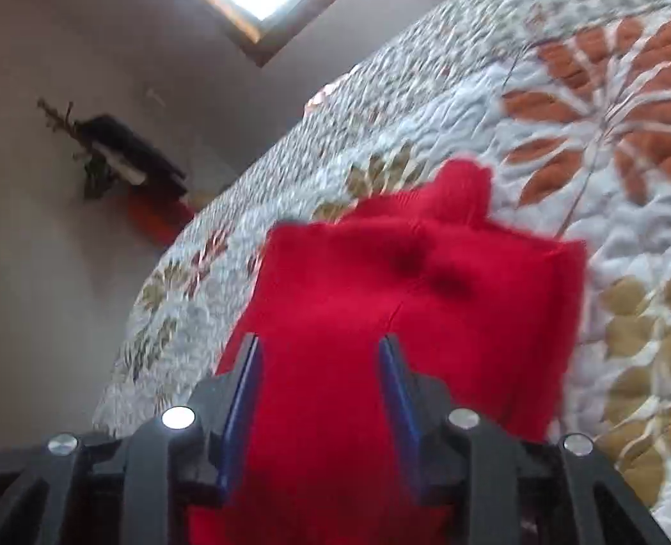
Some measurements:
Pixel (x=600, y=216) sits 15.5 centimetres from the camera.
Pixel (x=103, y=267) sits 225.0 centimetres from the camera.
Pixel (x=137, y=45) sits 218.8 centimetres from the camera.
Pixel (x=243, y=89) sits 236.8 centimetres from the camera.
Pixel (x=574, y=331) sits 14.1 centimetres from the camera.
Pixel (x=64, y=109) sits 206.7 centimetres from the camera.
